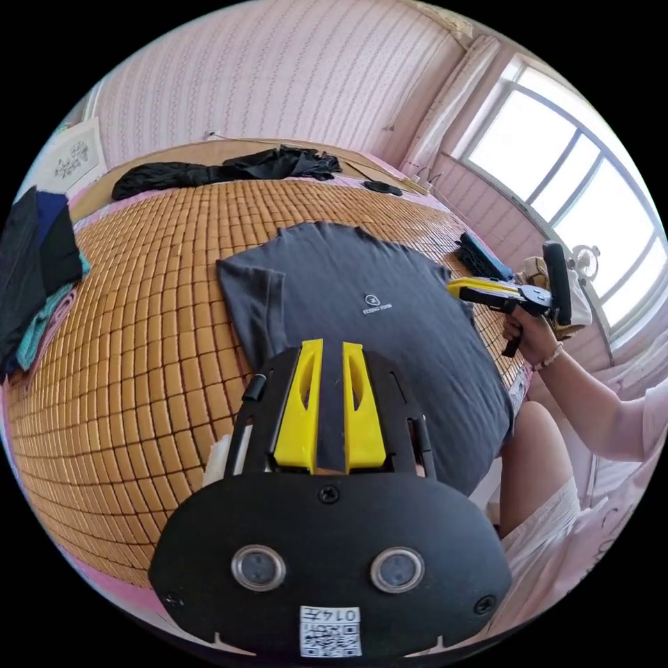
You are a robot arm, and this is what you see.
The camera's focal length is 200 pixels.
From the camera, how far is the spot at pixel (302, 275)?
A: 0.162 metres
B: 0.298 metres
B
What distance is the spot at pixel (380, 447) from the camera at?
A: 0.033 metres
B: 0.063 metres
B
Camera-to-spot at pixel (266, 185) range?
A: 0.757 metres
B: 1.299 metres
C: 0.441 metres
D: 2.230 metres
C
